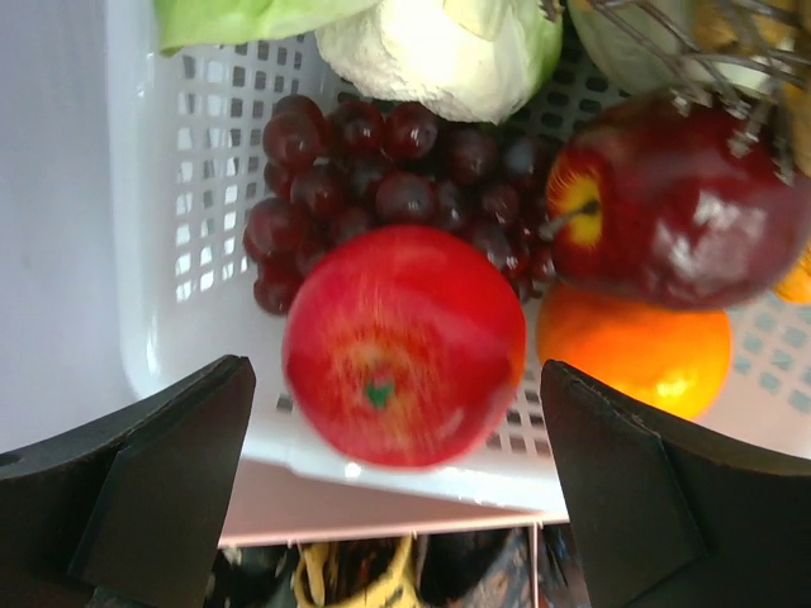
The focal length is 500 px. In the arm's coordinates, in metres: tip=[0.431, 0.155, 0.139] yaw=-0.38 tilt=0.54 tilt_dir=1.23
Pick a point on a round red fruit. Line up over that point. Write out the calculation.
Round red fruit: pixel (403, 361)
Where the gripper would land: (395, 367)
Offset right in the picture ~ 0.003 m
Offset up in the picture ~ 0.010 m
Picture right, in the arm's axes = (cos(yaw), sin(yaw)) = (cos(-0.38), sin(-0.38)) = (0.929, -0.371)
Picture up, in the arm's axes = (-sin(yaw), cos(yaw)) = (0.371, 0.929)
Move = offset right * picture right + offset up * picture up = 0.003 * (0.929, -0.371) + 0.010 * (0.371, 0.929) = (0.006, 0.008) m
New position = tip + move = (0.431, 0.155) + (0.006, 0.008) = (0.437, 0.163) m
Length of the move = sqrt(0.006**2 + 0.008**2) = 0.010 m
Lined up already (within 0.02 m)? 0.010 < 0.02, so yes
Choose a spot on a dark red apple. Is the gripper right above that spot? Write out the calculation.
Dark red apple: pixel (672, 203)
Where the gripper would land: (395, 367)
Offset right in the picture ~ 0.074 m
Offset up in the picture ~ 0.049 m
Picture right, in the arm's axes = (cos(yaw), sin(yaw)) = (cos(-0.38), sin(-0.38)) = (0.929, -0.371)
Picture up, in the arm's axes = (-sin(yaw), cos(yaw)) = (0.371, 0.929)
Move = offset right * picture right + offset up * picture up = 0.074 * (0.929, -0.371) + 0.049 * (0.371, 0.929) = (0.087, 0.018) m
New position = tip + move = (0.431, 0.155) + (0.087, 0.018) = (0.518, 0.173) m
Length of the move = sqrt(0.087**2 + 0.018**2) = 0.089 m
Lined up (within 0.02 m)? 0.089 >= 0.02, so no
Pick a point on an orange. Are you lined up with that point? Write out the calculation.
Orange: pixel (634, 355)
Where the gripper would land: (395, 367)
Offset right in the picture ~ 0.089 m
Offset up in the picture ~ -0.013 m, after correcting for the viewing angle (in raw pixels, the point is above the landing spot)
Picture right, in the arm's axes = (cos(yaw), sin(yaw)) = (cos(-0.38), sin(-0.38)) = (0.929, -0.371)
Picture up, in the arm's axes = (-sin(yaw), cos(yaw)) = (0.371, 0.929)
Move = offset right * picture right + offset up * picture up = 0.089 * (0.929, -0.371) + (-0.013) * (0.371, 0.929) = (0.078, -0.045) m
New position = tip + move = (0.431, 0.155) + (0.078, -0.045) = (0.509, 0.110) m
Length of the move = sqrt(0.078**2 + (-0.045)**2) = 0.090 m
Lined up (within 0.02 m)? 0.090 >= 0.02, so no
